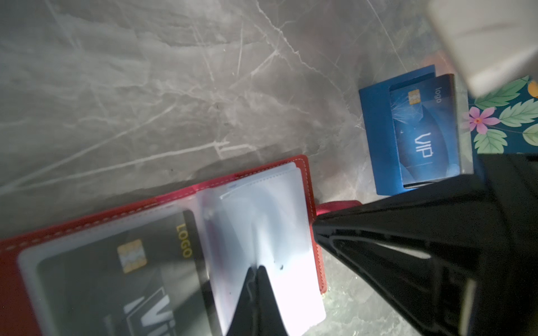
Query: Sweeping your eyes across this photo in one direction, from which side, right or left, should you start so that the dark credit card seen at (116, 276) is seen before the blue credit card seen at (424, 131)?
(a) right
(b) left
Result: (b) left
Query: Spin the picture half a turn in its own plane. Which side of the dark credit card seen at (116, 276) is the blue credit card seen at (424, 131) on then, left or right?
(a) right
(b) left
Result: (b) left
